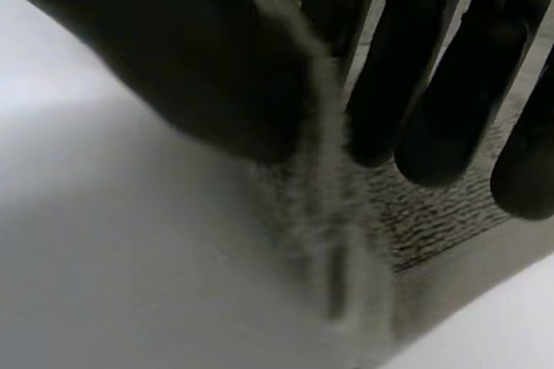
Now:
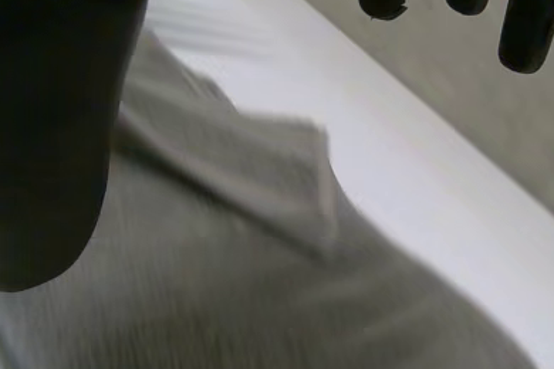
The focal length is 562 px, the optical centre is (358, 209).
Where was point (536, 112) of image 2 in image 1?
out of view
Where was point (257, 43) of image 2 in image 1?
out of view
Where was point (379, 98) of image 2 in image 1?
out of view
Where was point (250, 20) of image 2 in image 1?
out of view
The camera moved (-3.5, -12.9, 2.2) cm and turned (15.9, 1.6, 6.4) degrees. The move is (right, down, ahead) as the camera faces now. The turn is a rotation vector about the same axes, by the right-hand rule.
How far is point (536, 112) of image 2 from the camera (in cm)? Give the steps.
In image 1: out of view, so can't triangulate
Depth ~ 63.4 cm
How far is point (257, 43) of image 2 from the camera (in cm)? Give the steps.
In image 1: out of view, so can't triangulate
Depth ~ 55.7 cm
